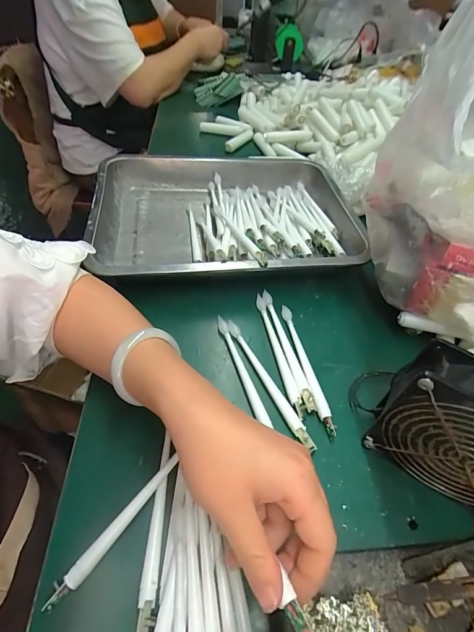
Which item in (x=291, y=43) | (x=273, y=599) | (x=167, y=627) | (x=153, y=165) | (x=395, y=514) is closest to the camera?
(x=273, y=599)

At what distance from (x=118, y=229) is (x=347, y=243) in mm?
308

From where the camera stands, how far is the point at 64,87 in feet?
2.560

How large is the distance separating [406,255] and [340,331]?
10.6 centimetres

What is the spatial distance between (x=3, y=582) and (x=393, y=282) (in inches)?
17.98

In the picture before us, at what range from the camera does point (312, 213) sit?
0.508 m

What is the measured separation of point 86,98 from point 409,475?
3.040 feet

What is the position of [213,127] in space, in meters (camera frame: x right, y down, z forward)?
(-0.045, -0.357, 0.660)

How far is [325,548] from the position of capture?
0.617 feet

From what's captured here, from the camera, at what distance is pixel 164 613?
216mm

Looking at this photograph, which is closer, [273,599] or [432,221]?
[273,599]

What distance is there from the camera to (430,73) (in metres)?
0.219

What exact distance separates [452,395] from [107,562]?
0.276 metres

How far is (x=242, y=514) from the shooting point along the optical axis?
19.0cm

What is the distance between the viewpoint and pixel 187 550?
0.765ft

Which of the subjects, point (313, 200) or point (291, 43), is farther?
point (291, 43)

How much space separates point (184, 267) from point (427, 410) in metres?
0.259

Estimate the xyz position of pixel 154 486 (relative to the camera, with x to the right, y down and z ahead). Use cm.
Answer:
(-6.4, 13.3, 27.1)

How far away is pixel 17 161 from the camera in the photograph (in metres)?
0.899

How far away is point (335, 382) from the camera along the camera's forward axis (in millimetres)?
356

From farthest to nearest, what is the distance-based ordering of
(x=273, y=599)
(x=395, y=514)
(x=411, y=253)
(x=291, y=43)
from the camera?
(x=291, y=43) → (x=411, y=253) → (x=395, y=514) → (x=273, y=599)

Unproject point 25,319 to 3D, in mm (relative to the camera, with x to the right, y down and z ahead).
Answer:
(-167, 3, 276)
